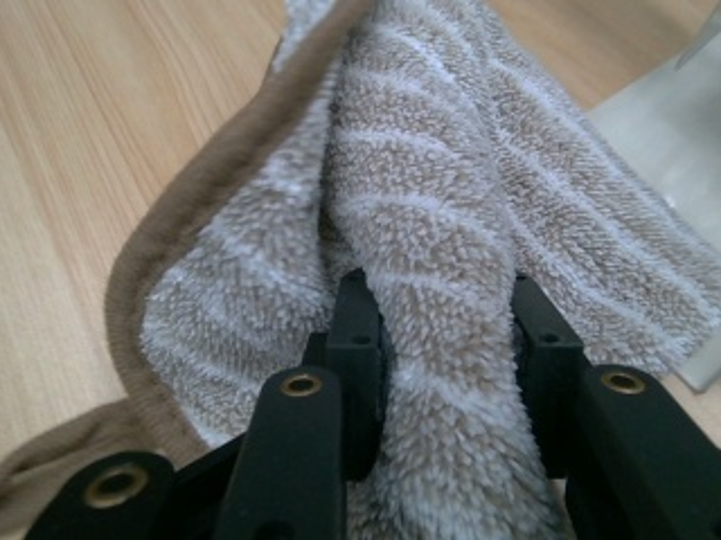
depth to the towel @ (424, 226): 0.09 meters
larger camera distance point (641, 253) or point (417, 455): point (641, 253)
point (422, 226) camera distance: 0.09 meters
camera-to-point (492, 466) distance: 0.07 meters
